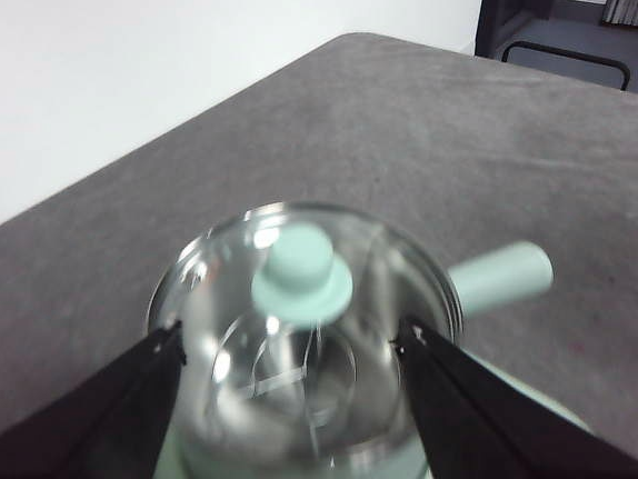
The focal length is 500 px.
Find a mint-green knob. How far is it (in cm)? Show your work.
Location: (300, 287)
Endpoints: (282, 322), (330, 240)
Size in pixels = sqrt((330 - 282)^2 + (322 - 240)^2) = 95 px
Physical size: about 4.4 cm
Distance from the camera = focal length * physical size / size in pixels = 500 * 4.4 / 95 = 23.2 cm
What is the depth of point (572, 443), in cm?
7.0
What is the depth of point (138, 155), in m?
0.637
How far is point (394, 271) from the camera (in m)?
0.290
